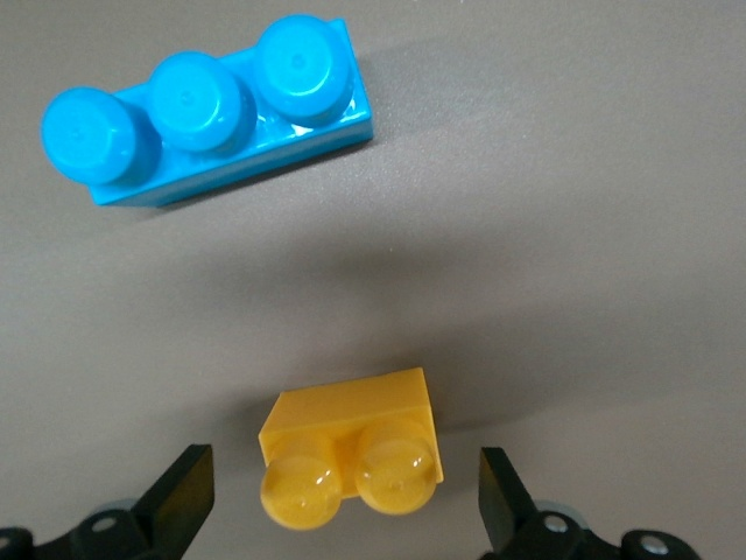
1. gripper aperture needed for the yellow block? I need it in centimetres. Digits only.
5.7
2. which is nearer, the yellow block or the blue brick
blue brick
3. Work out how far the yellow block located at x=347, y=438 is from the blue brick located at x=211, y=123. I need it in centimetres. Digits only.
11.0
